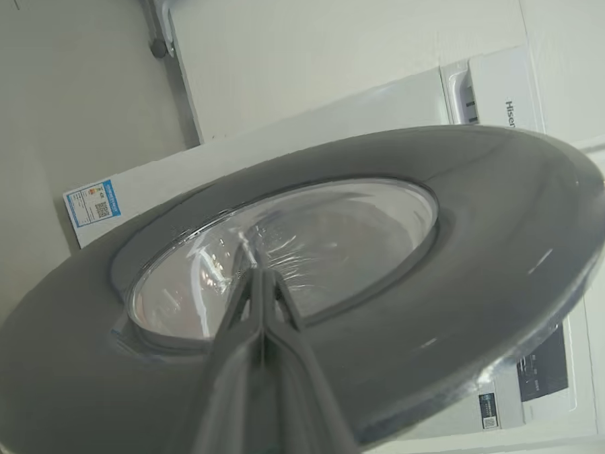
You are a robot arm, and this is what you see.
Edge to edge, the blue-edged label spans 7.0 cm.
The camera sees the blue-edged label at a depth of 61.4 cm.
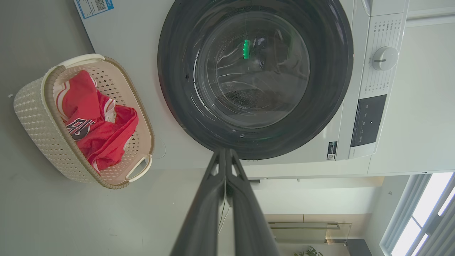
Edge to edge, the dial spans 5.9 cm.
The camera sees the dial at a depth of 42.2 cm.
